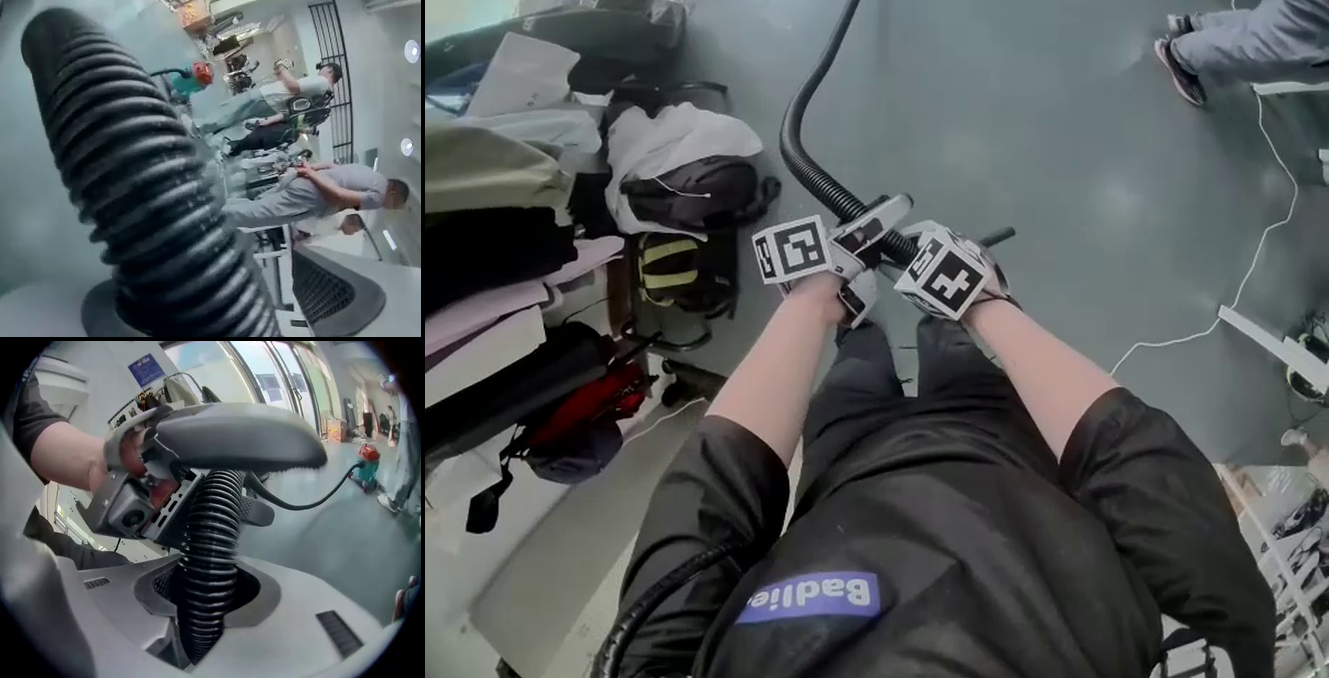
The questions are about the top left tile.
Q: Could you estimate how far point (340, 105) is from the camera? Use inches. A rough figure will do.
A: 164 in.
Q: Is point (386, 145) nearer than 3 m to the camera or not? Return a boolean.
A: False
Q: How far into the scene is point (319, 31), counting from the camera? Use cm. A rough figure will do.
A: 319 cm.
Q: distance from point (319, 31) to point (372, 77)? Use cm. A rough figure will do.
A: 224 cm.
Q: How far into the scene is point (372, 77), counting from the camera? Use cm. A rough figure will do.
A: 331 cm.
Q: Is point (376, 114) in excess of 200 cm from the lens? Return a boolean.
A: True
